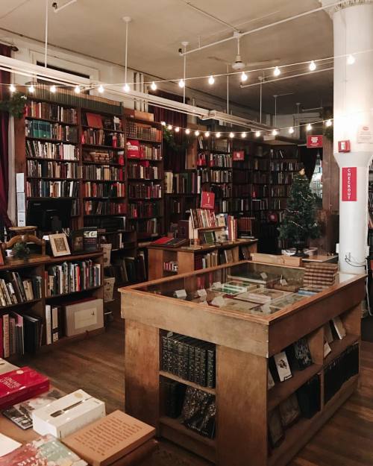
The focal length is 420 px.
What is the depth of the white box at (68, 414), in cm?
174.6
